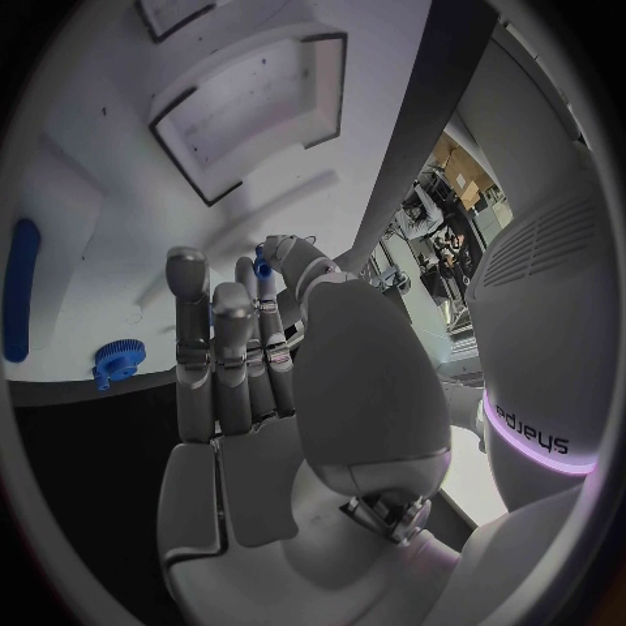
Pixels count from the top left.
pixel (461, 355) depth value: 287.5 cm.
estimated depth of pixel (269, 217): 11.6 cm.
pixel (236, 194) distance to camera: 9.2 cm.
